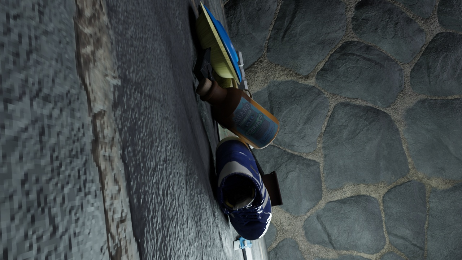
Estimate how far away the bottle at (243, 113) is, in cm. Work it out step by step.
Opposite edges: (200, 81), (272, 142)
Real size ≈ 16.1 cm
Size in pixels = √((272 − 200)² + (142 − 81)²) = 94 px
Focal length ≈ 330 px
Depth = focal length × real size / size in pixels = 330 × 16.1 / 94 = 56.5 cm
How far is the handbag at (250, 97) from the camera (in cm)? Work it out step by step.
Opposite edges: (247, 88), (249, 144)
Real size ≈ 15.6 cm
Size in pixels = √((249 − 247)² + (144 − 88)²) = 56 px
Depth = focal length × real size / size in pixels = 330 × 15.6 / 56 = 91.9 cm
